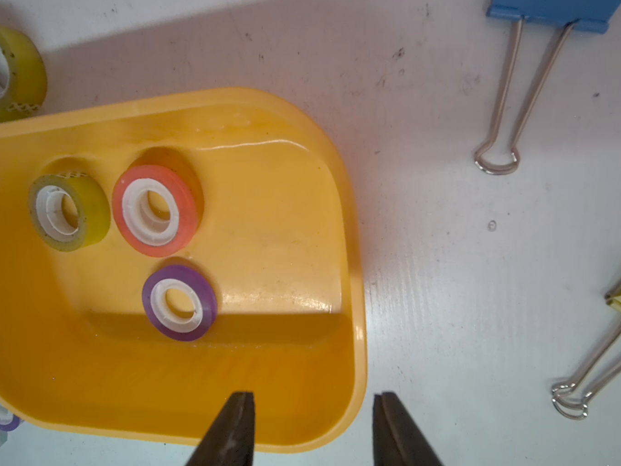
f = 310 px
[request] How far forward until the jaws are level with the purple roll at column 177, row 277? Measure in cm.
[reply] 11.5 cm.
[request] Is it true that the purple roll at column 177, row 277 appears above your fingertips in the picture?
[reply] Yes.
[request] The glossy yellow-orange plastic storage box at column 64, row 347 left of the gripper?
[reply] Yes.
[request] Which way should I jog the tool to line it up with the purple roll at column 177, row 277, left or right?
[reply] Left.
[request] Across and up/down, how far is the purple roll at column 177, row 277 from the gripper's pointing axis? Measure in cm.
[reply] 10.2 cm left / 3.1 cm down.
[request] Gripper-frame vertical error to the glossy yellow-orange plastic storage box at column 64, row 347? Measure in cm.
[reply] 8.7 cm down.
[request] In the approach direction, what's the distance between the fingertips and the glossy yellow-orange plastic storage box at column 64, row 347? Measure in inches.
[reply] 4.3 in.
